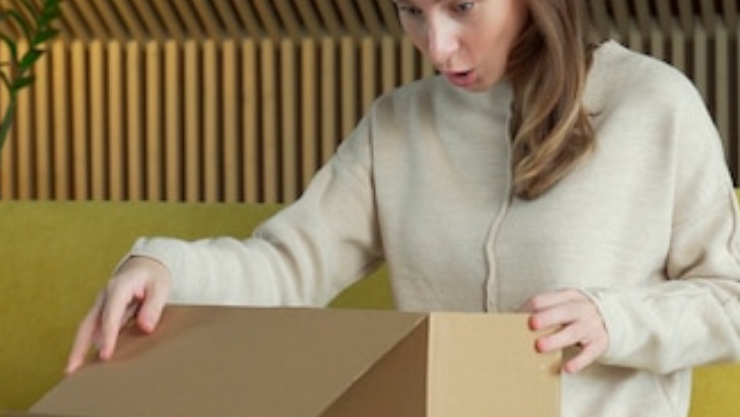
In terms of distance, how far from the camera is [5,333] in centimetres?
241

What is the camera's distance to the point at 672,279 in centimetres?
186

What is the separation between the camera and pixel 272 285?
193 centimetres

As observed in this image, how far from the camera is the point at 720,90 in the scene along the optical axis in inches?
259

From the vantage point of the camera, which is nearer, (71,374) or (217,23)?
(71,374)

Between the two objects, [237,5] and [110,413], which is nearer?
[110,413]

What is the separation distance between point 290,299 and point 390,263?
109mm

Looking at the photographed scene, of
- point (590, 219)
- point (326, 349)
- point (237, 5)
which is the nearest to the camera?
point (326, 349)

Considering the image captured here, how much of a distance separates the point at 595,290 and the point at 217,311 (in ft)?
1.07

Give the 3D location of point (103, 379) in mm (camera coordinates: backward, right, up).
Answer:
(-1610, -225, -144)

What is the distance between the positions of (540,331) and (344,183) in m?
0.45

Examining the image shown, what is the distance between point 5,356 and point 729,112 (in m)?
4.62

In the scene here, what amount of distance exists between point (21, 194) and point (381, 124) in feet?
18.9

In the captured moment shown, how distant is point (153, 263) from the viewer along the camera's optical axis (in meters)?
1.76

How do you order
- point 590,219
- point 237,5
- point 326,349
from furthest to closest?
point 237,5
point 590,219
point 326,349

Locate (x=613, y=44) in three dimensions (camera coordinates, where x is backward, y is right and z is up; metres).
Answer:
(-1.92, 0.24, 0.16)

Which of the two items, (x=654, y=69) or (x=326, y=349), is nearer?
(x=326, y=349)

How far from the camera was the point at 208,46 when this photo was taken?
722 centimetres

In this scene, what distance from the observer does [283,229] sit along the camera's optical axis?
77.4 inches

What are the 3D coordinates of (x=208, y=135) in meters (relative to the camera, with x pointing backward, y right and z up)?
(-7.16, -0.61, 0.27)

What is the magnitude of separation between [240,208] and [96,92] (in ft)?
16.4

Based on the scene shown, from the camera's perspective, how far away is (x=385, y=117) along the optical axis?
6.48 ft

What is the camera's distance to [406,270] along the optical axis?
191 centimetres
